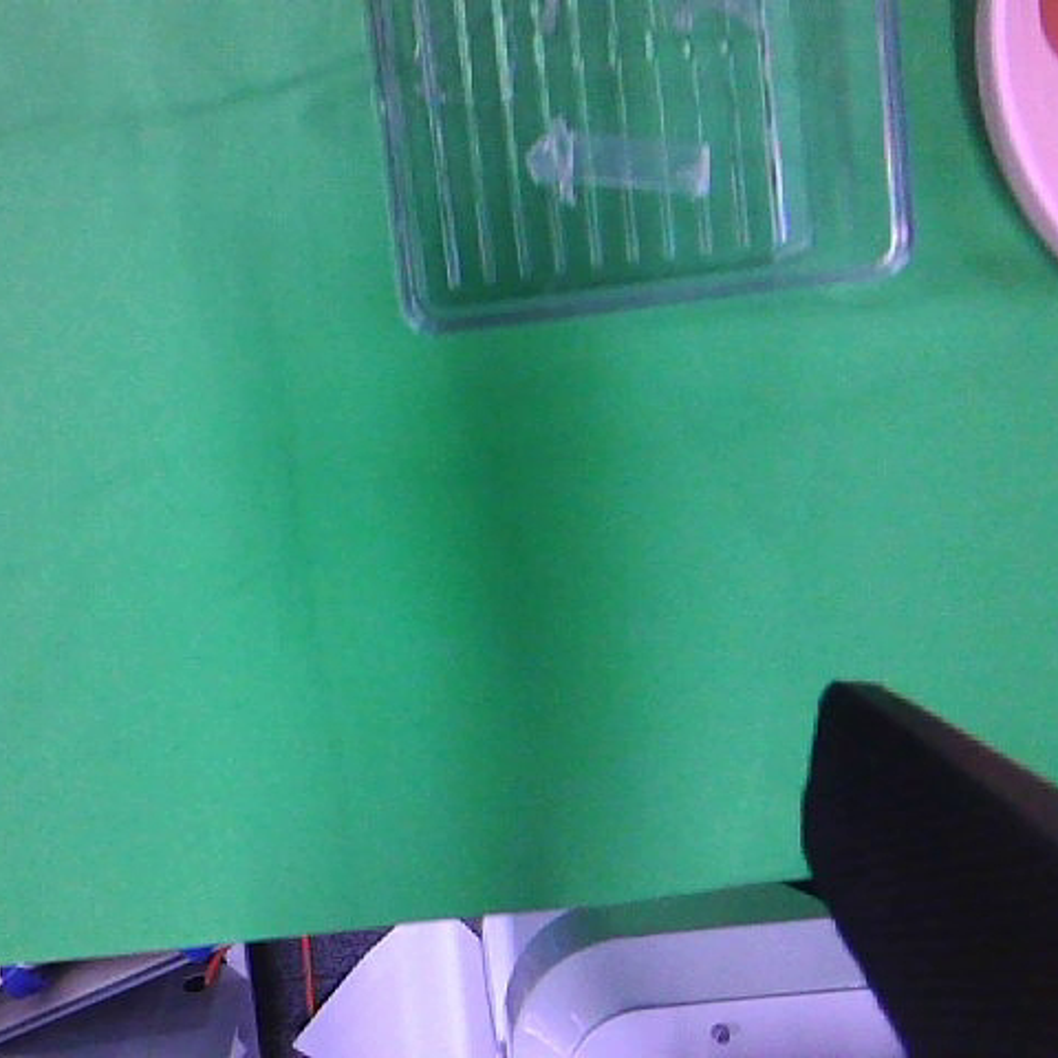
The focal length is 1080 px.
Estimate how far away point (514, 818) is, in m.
0.361
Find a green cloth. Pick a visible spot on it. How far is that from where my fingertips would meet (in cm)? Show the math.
Where the fingertips would meet: at (371, 766), depth ≈ 12.1 cm
Green cloth: at (300, 616), depth ≈ 35.5 cm
Forward = object depth - fingertip depth = 35.5 - 12.1 = 23.4 cm
Right of the fingertips ≈ -2.3 cm
Down from the fingertips ≈ 1.3 cm
Total distance = √(forward² + right² + down²) = √(23.4² + (-2.3)² + 1.3²) = 23.5 cm
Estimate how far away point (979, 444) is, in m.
0.343
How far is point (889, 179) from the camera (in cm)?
33.3
